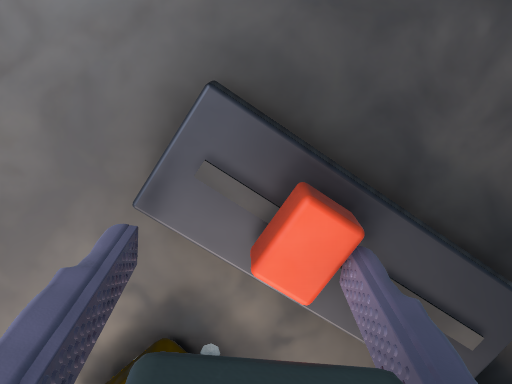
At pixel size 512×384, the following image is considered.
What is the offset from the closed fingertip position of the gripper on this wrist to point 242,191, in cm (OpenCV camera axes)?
(0.0, -2.5, 0.2)

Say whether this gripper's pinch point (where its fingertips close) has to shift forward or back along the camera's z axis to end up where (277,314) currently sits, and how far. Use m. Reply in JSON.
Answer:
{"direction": "forward", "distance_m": 0.050}

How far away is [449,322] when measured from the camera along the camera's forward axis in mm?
189

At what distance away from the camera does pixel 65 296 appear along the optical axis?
0.11 metres

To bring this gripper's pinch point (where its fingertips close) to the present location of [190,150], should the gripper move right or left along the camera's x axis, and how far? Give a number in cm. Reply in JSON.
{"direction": "left", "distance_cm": 2.0}

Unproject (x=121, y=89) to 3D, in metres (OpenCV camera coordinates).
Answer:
(-0.058, -0.044, 0.182)

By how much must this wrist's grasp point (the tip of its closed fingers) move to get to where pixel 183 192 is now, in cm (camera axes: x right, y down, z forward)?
(-2.4, -2.5, 0.3)

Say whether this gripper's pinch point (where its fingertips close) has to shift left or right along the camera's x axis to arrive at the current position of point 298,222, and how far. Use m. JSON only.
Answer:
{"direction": "right", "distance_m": 0.021}

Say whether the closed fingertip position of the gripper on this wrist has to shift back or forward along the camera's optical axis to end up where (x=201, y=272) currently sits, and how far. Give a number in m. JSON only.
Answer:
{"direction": "forward", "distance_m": 0.042}

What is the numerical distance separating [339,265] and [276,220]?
0.03 metres

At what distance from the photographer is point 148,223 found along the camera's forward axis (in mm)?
200

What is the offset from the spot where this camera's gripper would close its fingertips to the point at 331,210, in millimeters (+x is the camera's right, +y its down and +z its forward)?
(33, -18, -16)

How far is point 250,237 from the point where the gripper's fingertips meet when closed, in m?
0.01

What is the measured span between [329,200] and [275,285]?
3.9cm

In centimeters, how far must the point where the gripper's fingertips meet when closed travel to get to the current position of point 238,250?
1.2

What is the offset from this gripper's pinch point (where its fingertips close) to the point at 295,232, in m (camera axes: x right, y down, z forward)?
(0.020, -0.010, -0.015)

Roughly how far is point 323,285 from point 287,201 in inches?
1.37

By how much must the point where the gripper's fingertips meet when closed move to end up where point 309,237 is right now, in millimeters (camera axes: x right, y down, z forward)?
(25, -8, -15)

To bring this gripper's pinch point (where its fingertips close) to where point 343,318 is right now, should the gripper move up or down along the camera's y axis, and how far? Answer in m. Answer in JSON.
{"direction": "down", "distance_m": 0.032}

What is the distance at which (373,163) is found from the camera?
0.637ft
